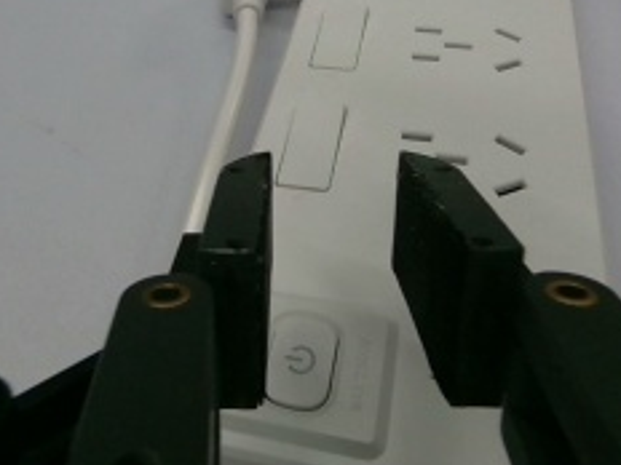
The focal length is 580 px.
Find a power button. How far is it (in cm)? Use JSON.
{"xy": [303, 335], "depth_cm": 11.9}
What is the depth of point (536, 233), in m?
0.13
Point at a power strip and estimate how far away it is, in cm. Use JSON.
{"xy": [429, 65], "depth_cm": 16.8}
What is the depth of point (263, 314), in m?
0.08
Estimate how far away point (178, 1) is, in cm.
24.5
